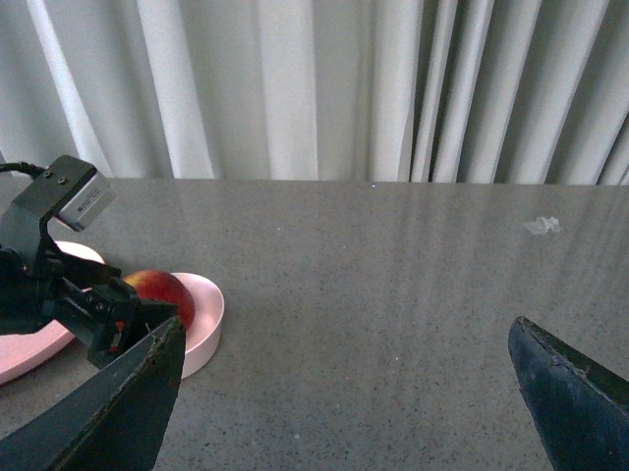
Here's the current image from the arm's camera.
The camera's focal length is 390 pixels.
- Which is closest to the pincers, the plate at [23, 352] or the apple?
(A) the apple
(B) the plate
- (A)
